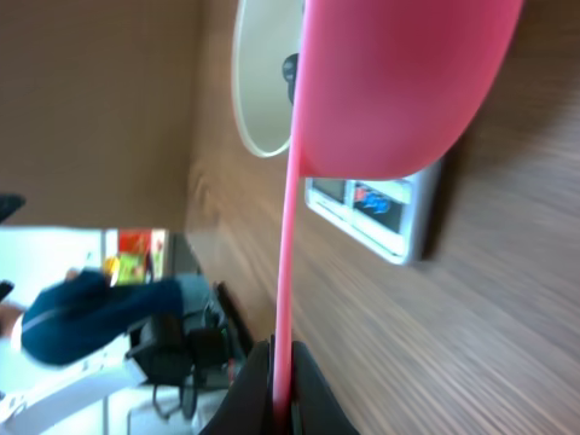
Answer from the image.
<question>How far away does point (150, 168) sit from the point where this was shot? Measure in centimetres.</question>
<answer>100.5 cm</answer>
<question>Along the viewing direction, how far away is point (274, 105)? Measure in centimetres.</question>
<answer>32.8 cm</answer>
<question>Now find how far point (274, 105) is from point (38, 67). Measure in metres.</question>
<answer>0.785 m</answer>
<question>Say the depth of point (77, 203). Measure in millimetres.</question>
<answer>970 mm</answer>
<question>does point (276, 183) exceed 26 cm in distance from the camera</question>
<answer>yes</answer>
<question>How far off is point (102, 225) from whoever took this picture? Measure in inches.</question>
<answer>39.8 in</answer>
